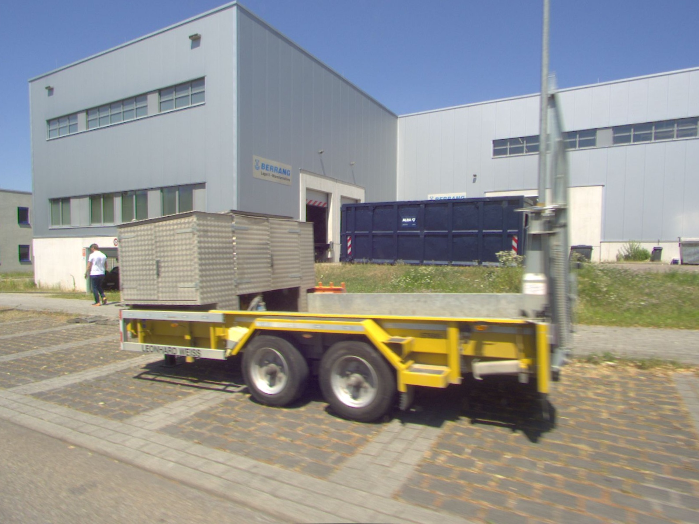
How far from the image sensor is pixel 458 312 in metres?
5.78

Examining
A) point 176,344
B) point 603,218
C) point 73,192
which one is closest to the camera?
point 176,344

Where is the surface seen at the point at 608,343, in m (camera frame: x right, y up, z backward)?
(3.85, -1.18, -6.42)

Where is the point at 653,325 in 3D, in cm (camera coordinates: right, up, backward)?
(530, -106, -754)

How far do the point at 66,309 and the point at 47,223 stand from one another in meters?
19.4

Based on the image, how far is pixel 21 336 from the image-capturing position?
9.08 metres

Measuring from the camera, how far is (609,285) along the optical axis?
9869 mm

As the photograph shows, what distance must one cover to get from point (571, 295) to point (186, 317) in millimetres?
3979

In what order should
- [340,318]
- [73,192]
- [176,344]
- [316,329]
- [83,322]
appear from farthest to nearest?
[73,192] → [83,322] → [340,318] → [176,344] → [316,329]

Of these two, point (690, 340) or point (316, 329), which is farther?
point (690, 340)

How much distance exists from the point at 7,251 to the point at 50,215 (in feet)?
56.0

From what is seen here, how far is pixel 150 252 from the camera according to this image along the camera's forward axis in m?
5.19

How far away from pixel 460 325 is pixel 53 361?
6.33m

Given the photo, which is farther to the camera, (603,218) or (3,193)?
(3,193)

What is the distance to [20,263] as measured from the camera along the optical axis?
40.2 meters

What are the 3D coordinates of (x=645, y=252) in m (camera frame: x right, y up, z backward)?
(17.92, 0.53, -26.29)

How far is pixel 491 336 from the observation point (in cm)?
359

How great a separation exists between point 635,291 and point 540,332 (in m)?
8.45

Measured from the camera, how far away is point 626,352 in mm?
5862

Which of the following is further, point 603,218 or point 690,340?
point 603,218

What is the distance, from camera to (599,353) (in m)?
5.66

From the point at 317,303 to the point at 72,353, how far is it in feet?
14.3

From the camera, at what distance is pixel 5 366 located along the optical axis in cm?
653
